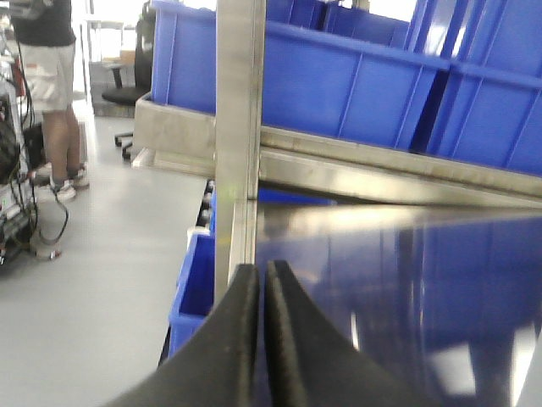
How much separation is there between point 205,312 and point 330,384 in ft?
3.60

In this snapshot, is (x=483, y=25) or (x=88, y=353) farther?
(x=88, y=353)

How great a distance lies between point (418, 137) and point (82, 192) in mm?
2375

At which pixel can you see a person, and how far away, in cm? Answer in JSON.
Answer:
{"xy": [47, 76], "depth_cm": 226.4}

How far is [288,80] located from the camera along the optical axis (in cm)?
68.0

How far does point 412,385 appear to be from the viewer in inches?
12.34

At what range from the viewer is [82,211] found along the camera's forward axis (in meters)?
2.41

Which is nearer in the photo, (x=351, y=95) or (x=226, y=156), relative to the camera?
(x=226, y=156)

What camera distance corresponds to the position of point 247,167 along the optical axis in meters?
0.62

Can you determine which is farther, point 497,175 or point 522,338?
point 497,175

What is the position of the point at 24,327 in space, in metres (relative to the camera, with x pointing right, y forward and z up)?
(-0.867, 1.535, -0.513)

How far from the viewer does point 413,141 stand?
0.76 m

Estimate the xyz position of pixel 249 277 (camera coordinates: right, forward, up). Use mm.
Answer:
(-3, 105, -23)

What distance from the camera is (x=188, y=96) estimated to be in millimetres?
681

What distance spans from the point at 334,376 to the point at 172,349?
33.43 inches

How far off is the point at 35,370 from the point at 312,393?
1.60 meters

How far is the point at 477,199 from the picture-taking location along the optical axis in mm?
671

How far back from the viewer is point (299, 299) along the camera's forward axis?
95 millimetres
